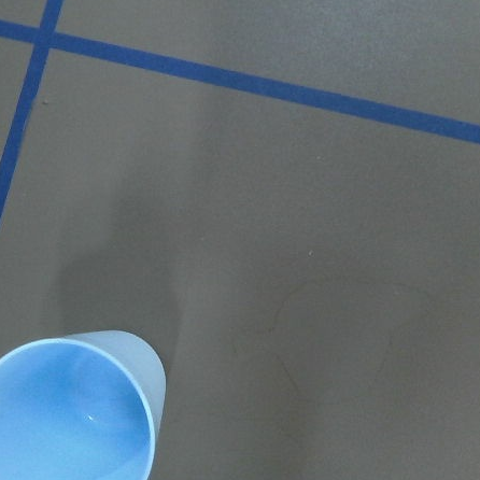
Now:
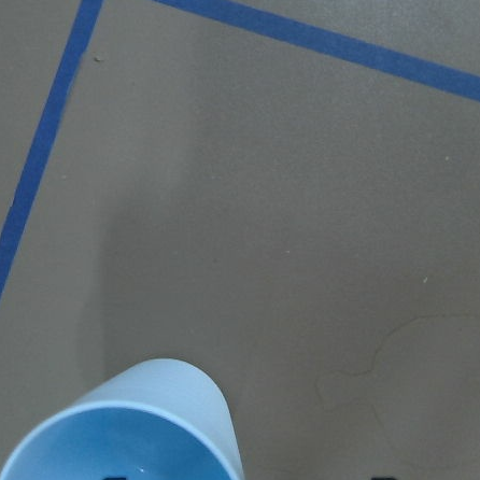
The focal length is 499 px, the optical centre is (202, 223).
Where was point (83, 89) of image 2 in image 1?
[35, 126]
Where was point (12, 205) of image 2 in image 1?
out of view
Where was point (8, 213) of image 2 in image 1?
out of view
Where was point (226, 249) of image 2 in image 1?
[153, 241]
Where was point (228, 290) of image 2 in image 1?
[157, 273]
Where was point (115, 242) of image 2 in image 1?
[67, 243]
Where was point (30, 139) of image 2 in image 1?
out of view
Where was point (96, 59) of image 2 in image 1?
[44, 103]
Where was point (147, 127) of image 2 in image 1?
[87, 151]
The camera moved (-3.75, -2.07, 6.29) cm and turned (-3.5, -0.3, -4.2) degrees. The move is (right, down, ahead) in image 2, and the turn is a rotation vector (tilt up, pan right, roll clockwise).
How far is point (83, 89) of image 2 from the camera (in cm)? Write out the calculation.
Same point in image 1: (35, 126)
Lens distortion: small
Without the rotation = (35, 126) rotated by (3.5, 0.3, 4.2) degrees = (44, 82)
Disparity in x = 44 − 83 = -39 px
Pixels from centre = 44 − 202 = -158 px
Depth = (focal length × move right − pixels from centre × move ahead) ÷ disparity = (499 × (-3.75) − (-158) × 6.29) ÷ (-39) = (-1871.25 − (-993.82)) ÷ (-39) = -877.43 ÷ (-39) = 22.5 cm
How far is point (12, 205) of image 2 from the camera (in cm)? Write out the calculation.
Same point in image 1: out of view, so can't triangulate
Depth by eye ≈ 23.5 cm
